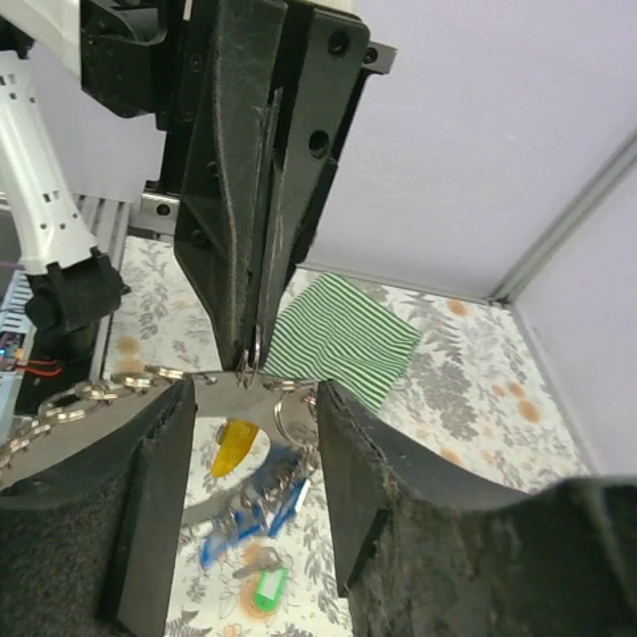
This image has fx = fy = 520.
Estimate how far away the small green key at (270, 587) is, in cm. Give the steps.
Real size ≈ 4.0 cm
Edges: (262, 611), (276, 570)
Size in the image = √((276 − 262)² + (611 − 570)²) = 43 px
Depth = focal length × real size / size in the image = 520 × 4.0 / 43 = 48.4 cm
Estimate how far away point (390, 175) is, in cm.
81.6
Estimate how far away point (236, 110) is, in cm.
17.4
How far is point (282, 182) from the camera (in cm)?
17.7
